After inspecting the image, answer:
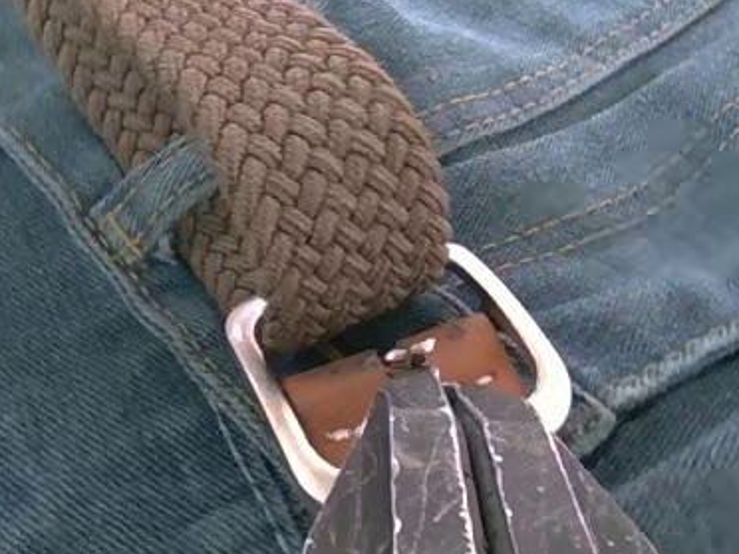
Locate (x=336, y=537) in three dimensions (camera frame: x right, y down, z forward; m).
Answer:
(-0.003, 0.022, 0.066)

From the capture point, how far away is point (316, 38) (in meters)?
0.124

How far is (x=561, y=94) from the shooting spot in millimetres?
157

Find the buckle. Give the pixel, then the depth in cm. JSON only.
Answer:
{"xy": [406, 354], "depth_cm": 10.4}

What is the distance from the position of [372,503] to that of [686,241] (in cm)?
9.1

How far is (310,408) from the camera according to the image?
4.03 inches

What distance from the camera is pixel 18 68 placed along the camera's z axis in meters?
0.155

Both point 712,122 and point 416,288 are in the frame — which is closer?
point 416,288

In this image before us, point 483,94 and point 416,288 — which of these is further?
point 483,94

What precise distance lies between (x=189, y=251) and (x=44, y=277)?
28mm

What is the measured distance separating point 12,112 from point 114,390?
6.4cm

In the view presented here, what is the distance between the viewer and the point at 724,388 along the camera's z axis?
11.7cm

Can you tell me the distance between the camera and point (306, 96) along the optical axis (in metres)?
0.116

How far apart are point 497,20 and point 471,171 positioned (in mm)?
53

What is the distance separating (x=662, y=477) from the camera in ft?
0.340

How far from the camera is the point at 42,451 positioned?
11.4cm

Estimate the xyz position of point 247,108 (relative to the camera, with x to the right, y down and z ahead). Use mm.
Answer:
(-18, -24, 114)
